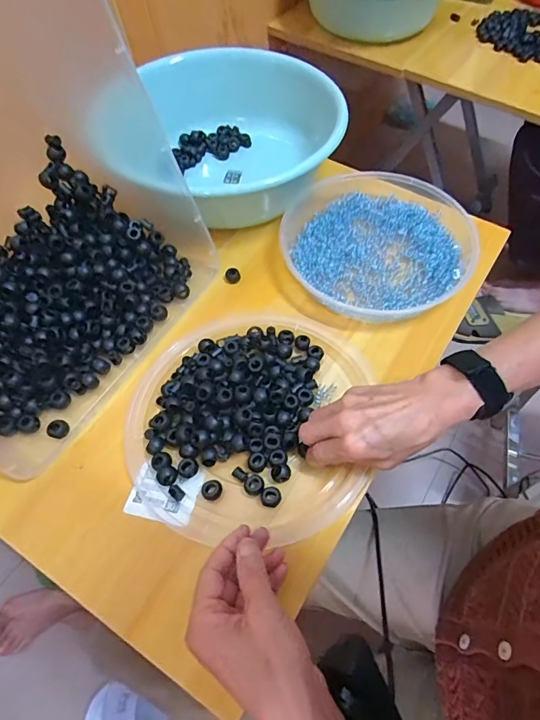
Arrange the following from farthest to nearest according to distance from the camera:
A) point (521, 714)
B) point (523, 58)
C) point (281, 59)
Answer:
point (523, 58) > point (281, 59) > point (521, 714)

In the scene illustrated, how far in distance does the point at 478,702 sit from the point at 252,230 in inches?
20.77

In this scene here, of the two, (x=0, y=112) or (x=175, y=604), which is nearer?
(x=175, y=604)

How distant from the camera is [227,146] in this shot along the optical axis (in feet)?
2.131

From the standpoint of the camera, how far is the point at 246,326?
47.8 cm

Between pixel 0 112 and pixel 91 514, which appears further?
pixel 0 112

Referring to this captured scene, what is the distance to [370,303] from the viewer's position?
0.486 meters

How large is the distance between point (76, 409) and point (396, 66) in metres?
0.769

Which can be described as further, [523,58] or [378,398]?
[523,58]

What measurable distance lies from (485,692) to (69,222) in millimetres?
581

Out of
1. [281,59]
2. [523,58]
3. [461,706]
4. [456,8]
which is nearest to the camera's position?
[461,706]

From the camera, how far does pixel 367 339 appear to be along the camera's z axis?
0.468 metres

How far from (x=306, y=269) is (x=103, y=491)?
31.2cm

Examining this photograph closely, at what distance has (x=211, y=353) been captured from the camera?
46.6 centimetres

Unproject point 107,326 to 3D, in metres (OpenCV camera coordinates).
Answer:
(-0.163, -0.032, 0.478)

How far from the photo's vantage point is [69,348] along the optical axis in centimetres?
46.0

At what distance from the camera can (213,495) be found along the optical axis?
0.381 metres

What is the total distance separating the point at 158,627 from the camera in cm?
34.6

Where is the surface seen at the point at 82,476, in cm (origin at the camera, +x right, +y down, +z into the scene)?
(-16.5, 10.8, 41.6)

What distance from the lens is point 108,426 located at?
444 mm

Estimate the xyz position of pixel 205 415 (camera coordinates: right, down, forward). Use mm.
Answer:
(-56, 53, 411)

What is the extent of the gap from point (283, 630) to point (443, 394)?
0.204 m

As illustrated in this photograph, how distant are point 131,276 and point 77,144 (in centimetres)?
13.6
